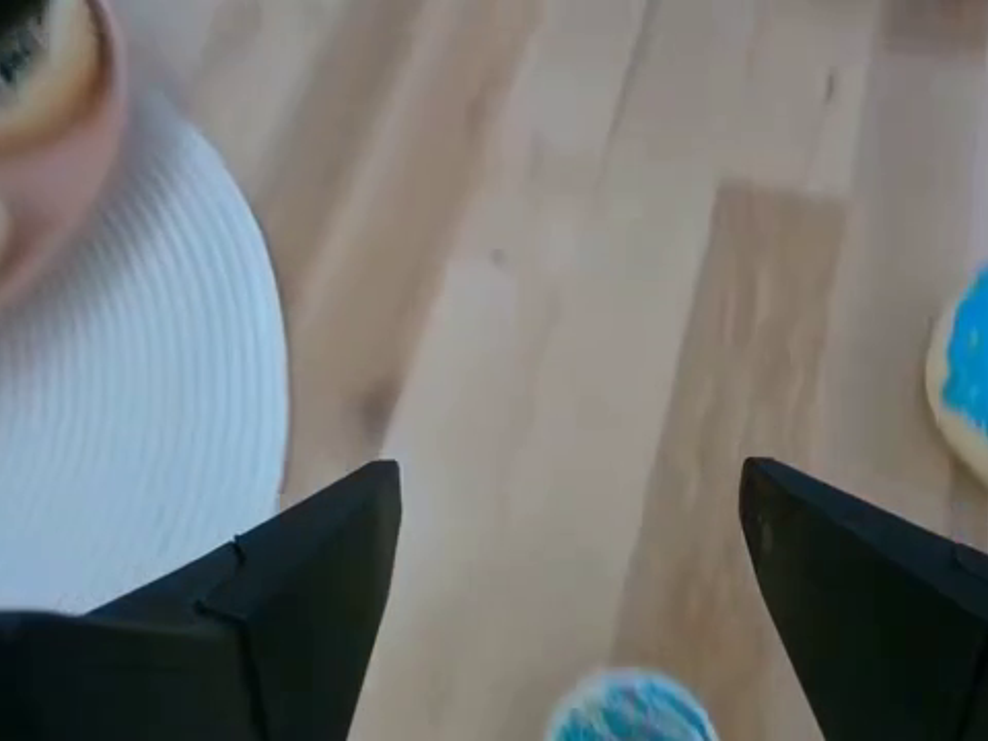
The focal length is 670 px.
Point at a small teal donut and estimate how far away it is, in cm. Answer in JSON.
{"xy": [630, 709], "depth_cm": 18.4}
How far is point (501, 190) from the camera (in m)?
0.248
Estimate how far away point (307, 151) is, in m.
0.258
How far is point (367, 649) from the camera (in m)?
0.091
